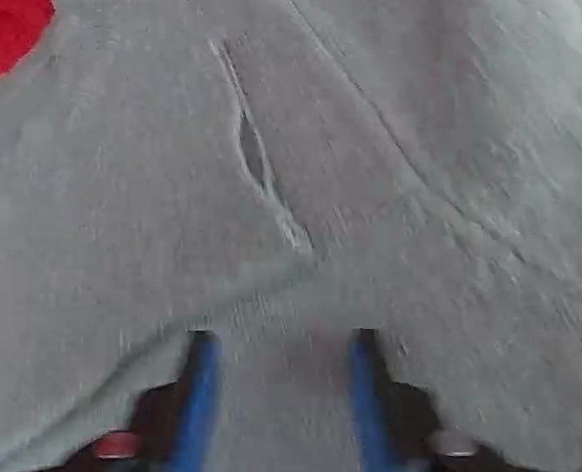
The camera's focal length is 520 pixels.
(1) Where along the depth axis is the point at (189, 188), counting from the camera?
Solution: about 17.6 centimeters
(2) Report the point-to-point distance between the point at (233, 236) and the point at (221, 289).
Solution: about 1.7 centimeters
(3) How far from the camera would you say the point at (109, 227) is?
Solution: about 19.6 centimeters
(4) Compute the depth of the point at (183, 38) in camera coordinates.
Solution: about 18.6 centimeters
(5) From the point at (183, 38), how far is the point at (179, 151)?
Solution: about 4.6 centimeters
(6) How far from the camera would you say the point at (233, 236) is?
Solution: about 16.6 centimeters
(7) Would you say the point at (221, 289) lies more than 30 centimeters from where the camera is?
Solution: nope
